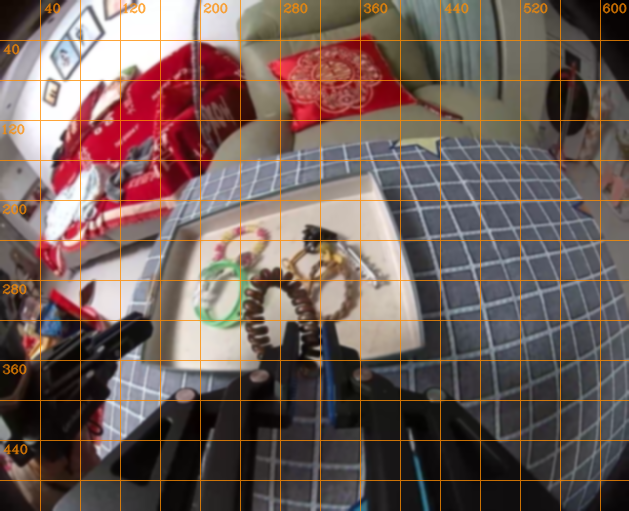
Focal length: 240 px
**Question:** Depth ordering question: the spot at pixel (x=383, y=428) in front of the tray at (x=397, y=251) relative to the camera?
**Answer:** yes

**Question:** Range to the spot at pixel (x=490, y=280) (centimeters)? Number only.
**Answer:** 19.1

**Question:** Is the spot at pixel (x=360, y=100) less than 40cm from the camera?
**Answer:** no

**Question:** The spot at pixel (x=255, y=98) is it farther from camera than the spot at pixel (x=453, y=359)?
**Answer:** yes

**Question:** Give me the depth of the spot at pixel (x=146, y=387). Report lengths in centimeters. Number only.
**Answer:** 23.6

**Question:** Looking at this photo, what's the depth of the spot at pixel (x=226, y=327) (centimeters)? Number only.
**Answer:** 24.6

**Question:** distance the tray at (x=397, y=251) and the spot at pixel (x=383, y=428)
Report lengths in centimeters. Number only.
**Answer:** 19.2

